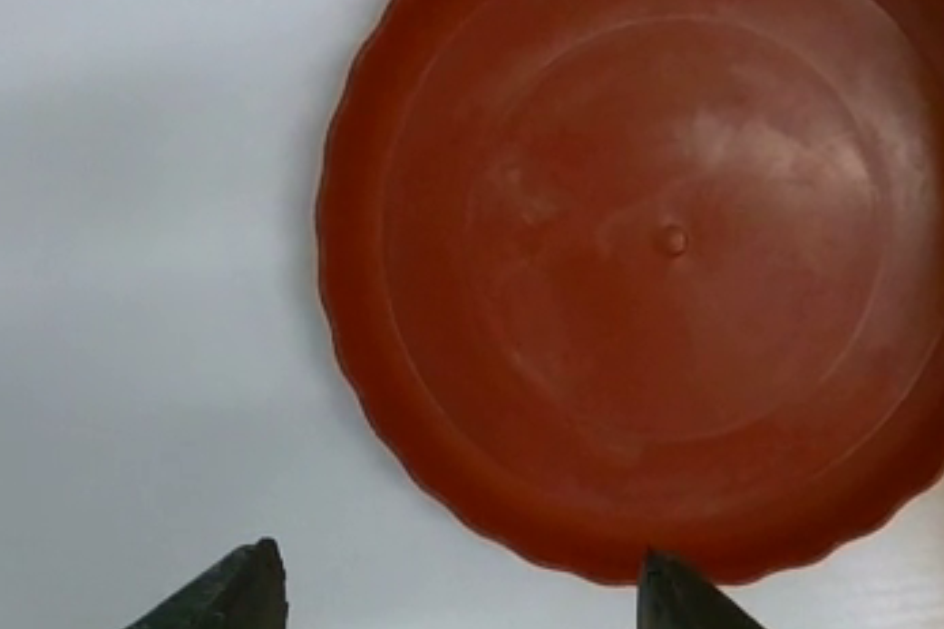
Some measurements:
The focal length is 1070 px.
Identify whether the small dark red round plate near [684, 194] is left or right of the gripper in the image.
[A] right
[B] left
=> A
